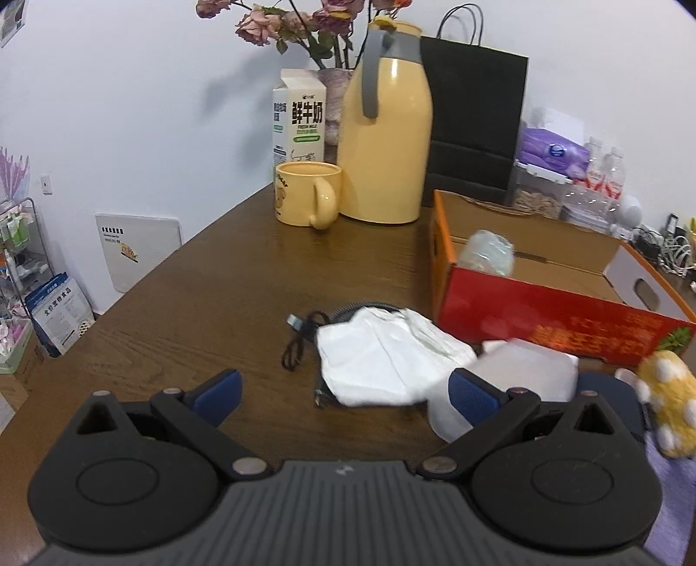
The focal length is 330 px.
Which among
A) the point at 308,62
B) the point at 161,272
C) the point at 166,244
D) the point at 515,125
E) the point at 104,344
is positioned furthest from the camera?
the point at 166,244

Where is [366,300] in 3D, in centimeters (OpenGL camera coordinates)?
(2.0, -0.9, -31.1)

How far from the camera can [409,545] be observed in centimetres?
3.8

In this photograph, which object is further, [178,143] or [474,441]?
[178,143]

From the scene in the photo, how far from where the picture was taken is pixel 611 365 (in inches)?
9.43

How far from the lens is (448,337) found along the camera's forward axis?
0.231 m

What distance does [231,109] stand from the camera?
65.6cm

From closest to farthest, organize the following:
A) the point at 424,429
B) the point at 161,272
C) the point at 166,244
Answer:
the point at 424,429 < the point at 161,272 < the point at 166,244

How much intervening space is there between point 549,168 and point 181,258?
1.980 feet

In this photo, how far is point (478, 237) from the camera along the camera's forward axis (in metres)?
0.323

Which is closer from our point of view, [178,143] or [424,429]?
[424,429]

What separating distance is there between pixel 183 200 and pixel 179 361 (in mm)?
740

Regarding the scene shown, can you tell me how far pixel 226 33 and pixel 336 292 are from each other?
2.330 ft

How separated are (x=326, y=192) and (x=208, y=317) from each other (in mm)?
214

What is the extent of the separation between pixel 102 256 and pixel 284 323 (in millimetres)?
1153

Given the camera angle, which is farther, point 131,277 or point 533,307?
point 131,277

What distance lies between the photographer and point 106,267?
1.019m

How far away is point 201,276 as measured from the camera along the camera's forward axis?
32.5cm

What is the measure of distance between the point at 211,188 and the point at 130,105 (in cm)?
39.6

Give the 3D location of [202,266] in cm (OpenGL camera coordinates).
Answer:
(-16.3, 2.8, -34.3)

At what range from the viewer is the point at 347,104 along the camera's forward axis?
1.338 feet

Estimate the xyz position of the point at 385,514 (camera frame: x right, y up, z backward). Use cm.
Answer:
(0.7, -3.8, -4.5)

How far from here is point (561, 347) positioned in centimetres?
24.3
